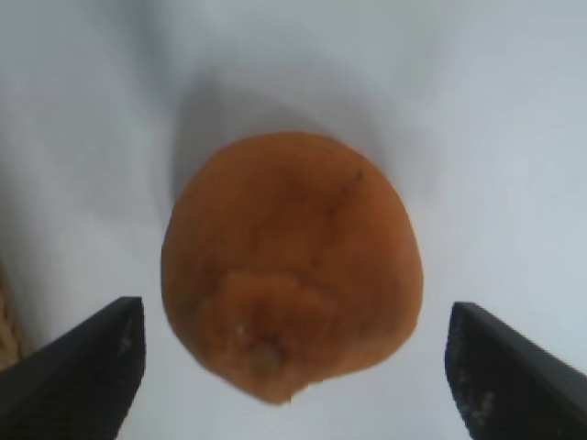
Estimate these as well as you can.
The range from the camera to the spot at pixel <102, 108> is 0.171 metres.
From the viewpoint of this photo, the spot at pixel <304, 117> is 0.164 metres away.
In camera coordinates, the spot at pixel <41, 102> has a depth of 0.173 metres.
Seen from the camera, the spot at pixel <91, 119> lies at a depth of 0.172 metres.
